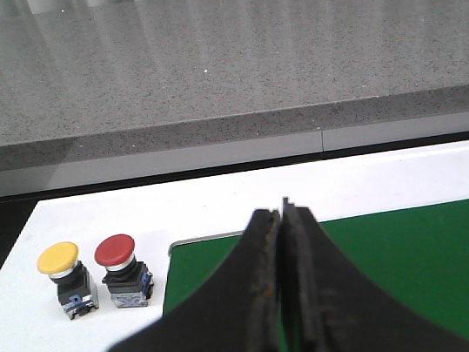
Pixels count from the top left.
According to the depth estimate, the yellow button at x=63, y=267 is 41.5 centimeters from the camera.
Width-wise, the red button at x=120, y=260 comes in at 3.8 centimeters.
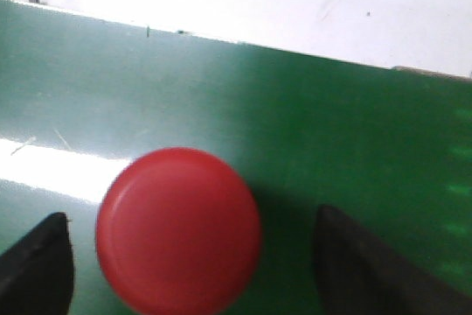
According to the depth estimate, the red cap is 10.1 centimeters from the camera.
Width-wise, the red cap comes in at 4.1 centimeters.
